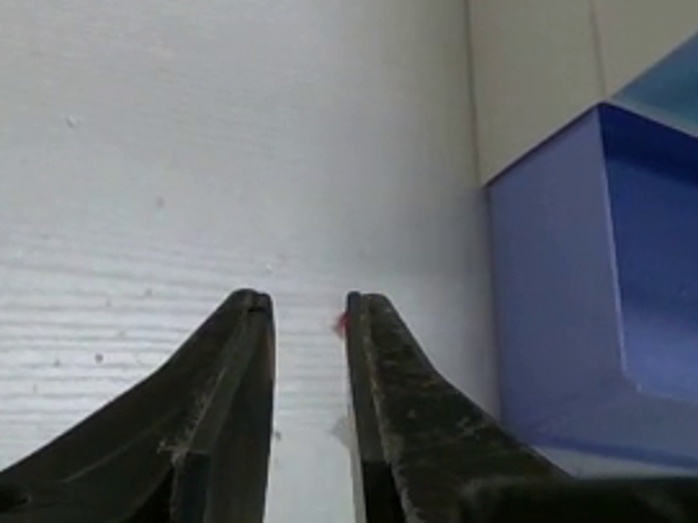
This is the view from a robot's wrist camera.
How far into the scene is the point at (560,243), counting from the camera?
A. 38.2 centimeters
B. 25.4 centimeters
=> A.
the depth at the point at (75,42)?
A. 23.1 centimeters
B. 36.2 centimeters
=> B.
Need depth of the point at (632,449) from the camera.
A. 103.9 centimeters
B. 39.3 centimeters
C. 24.2 centimeters
D. 63.9 centimeters
=> B.
How much deeper does the point at (673,91) sit in the image than the point at (403,390)?
A. 18.6 centimeters
B. 13.1 centimeters
C. 26.4 centimeters
D. 9.2 centimeters
=> C.
Please report the distance between the lens and the point at (197,434).
A. 9.1 centimeters
B. 17.2 centimeters
=> A.
Along the viewing direction, how far away is the point at (408,441)?
A. 86.9 centimeters
B. 19.0 centimeters
C. 8.9 centimeters
D. 40.6 centimeters
=> C.
